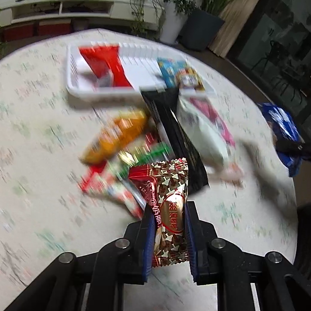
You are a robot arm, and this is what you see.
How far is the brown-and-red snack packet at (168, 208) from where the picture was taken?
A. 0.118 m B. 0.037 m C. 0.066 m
A
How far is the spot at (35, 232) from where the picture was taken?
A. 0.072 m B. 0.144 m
B
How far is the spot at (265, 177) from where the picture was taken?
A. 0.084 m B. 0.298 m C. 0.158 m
B
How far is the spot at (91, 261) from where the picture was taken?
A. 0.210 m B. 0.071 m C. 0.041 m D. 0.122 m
B
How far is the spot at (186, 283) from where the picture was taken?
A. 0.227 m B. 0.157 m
B
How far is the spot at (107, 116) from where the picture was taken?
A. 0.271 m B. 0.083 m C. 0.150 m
A
